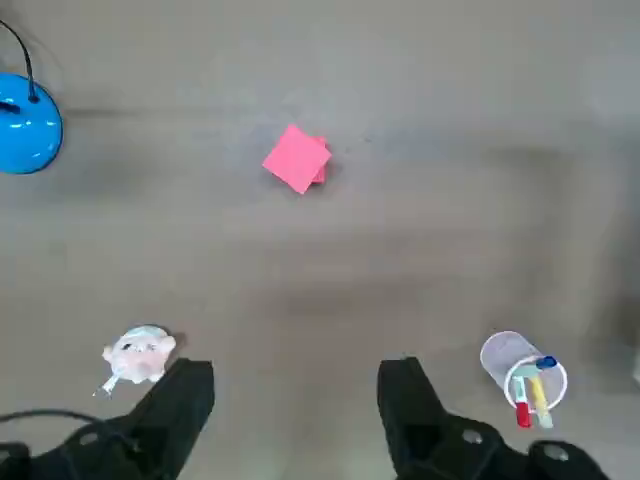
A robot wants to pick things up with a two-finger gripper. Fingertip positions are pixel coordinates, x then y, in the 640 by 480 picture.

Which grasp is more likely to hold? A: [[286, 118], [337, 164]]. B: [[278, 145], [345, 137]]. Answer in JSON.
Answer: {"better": "A", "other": "finger_hits_object"}

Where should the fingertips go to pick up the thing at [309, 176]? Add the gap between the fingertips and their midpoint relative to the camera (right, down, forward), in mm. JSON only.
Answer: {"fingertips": [[272, 140], [323, 179]], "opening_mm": 80, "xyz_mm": [-31, -106, 486]}

